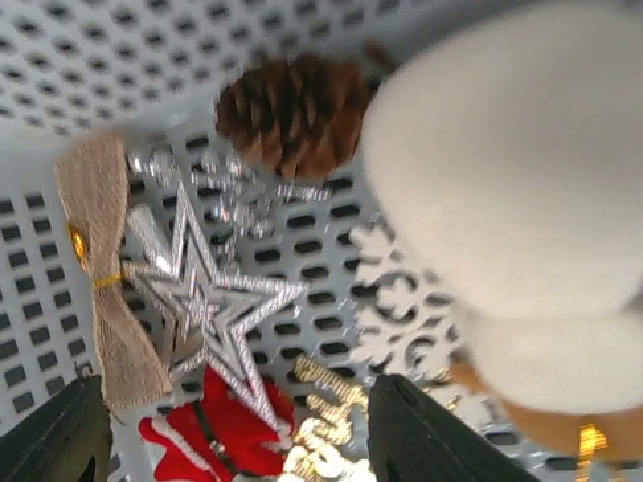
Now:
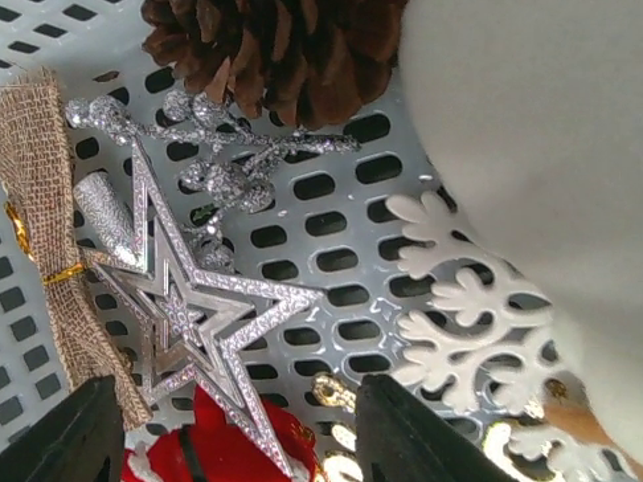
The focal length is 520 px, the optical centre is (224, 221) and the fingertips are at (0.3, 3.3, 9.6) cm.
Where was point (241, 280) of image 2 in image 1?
[251, 281]
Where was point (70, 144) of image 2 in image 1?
[128, 184]
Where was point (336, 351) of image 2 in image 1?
[312, 340]
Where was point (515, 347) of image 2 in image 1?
[430, 331]
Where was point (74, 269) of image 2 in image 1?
[115, 278]
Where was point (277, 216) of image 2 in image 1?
[274, 243]
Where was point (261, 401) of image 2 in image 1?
[258, 373]
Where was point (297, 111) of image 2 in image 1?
[295, 171]
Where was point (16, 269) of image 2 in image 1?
[68, 275]
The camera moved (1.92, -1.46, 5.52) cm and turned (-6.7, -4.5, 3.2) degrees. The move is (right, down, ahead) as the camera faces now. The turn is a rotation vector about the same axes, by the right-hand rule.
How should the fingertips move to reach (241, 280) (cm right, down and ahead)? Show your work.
Same point in image 1: (251, 281)
Lens distortion: small
With the camera's turn undone = (251, 281) rotated by (6.7, 4.5, -3.2) degrees = (294, 217)
Disparity in y = 217 - 280 = -63 px
Pixels from centre = 217 - 221 = -4 px
Depth = (focal length · move down - pixels from centre · move ahead) / disparity = (520 · (-1.46) - (-4) · 5.52) / (-63) = (-759.2 - (-22.08)) / (-63) = -737.12 / (-63) = 11.7 cm
Right of the camera = (x - centre x) · depth / focal length = (241 - 224) · 11.7 / 520 = 0.4 cm
Down from the camera = (y - centre y) · depth / focal length = (280 - 221) · 11.7 / 520 = 1.3 cm
Offset = (right, down, depth) - fingertips = (0.4, 1.3, 11.7) - (0.3, 3.3, 9.6) = (0.1, -2.0, 2.1) cm
If I closed now, would that point be between the fingertips? no
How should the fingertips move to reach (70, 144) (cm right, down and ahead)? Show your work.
Same point in image 1: (128, 184)
Lens distortion: small
With the camera's turn undone = (128, 184) rotated by (6.7, 4.5, -3.2) degrees = (165, 127)
Disparity in x = 165 - 70 = 95 px
Pixels from centre = 165 - 224 = -59 px
Depth = (focal length · move right - pixels from centre · move ahead) / disparity = (520 · 1.92 - (-59) · 5.52) / 95 = (998.4 - (-325.68)) / 95 = 1324.08 / 95 = 13.9 cm
Right of the camera = (x - centre x) · depth / focal length = (70 - 224) · 13.9 / 520 = -4.1 cm
Down from the camera = (y - centre y) · depth / focal length = (144 - 221) · 13.9 / 520 = -2.1 cm
Offset = (right, down, depth) - fingertips = (-4.1, -2.1, 13.9) - (0.3, 3.3, 9.6) = (-4.4, -5.4, 4.3) cm
If I closed now, would that point be between the fingertips? no
